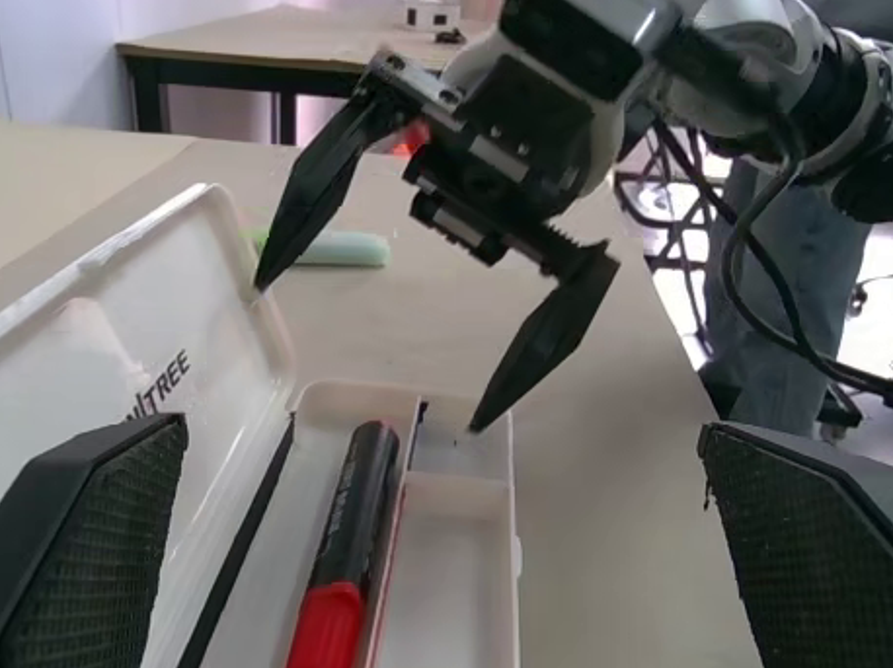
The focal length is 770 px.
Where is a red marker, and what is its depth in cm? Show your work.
Location: (336, 598)
Endpoints: (317, 559), (372, 573)
Size in pixels = sqrt((372 - 317)^2 + (573 - 559)^2) = 57 px
True size: about 1.7 cm
Distance from the camera = focal length * true size / size in pixels = 770 * 1.7 / 57 = 23.0 cm
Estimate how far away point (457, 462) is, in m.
0.294
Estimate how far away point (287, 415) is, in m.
0.311
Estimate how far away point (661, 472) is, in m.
0.301
